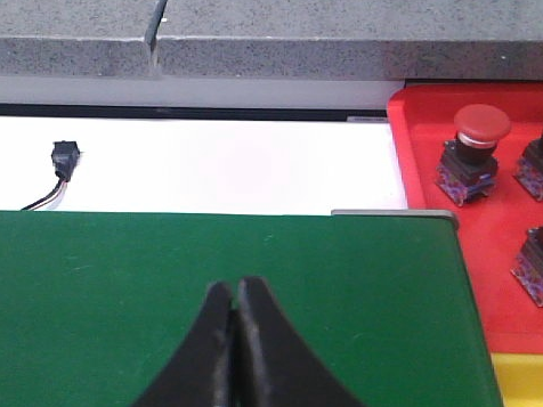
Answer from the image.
Point 404,310 sits 32.1 centimetres from the camera.
Point 227,138 sits 51.4 centimetres from the camera.
Point 330,360 sits 30.1 centimetres from the camera.
Point 140,245 sits 34.6 centimetres from the camera.
Point 540,172 sits 44.7 centimetres from the camera.
Point 215,63 sits 47.2 centimetres from the camera.
Point 318,171 appears at a camera distance of 48.8 centimetres.
Point 330,360 lies at a distance from point 318,171 of about 21.6 centimetres.
